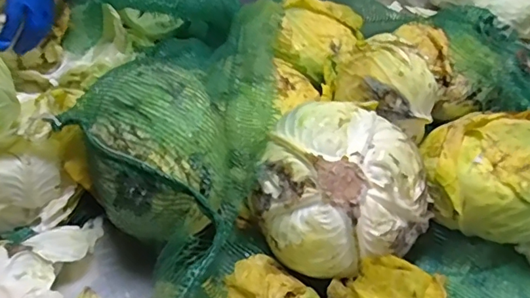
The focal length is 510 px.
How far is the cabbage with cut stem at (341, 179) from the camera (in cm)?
55.0
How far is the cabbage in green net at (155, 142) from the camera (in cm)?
56.5
